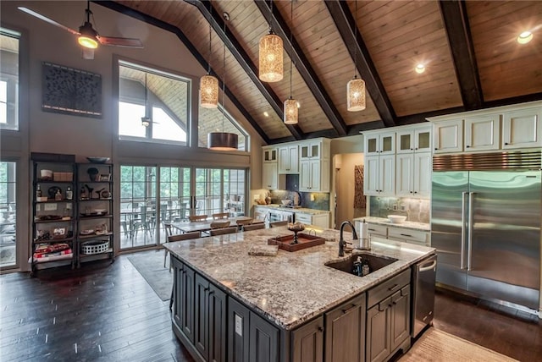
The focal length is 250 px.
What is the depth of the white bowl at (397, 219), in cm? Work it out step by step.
Edge pixels: (387, 217), (406, 218)
Real span ≈ 34.8 cm
Apparent span = √((406 - 387)² + (218 - 217)²) = 19 px
Depth = focal length × real span / apparent span = 250 × 34.8 / 19 = 457.9 cm
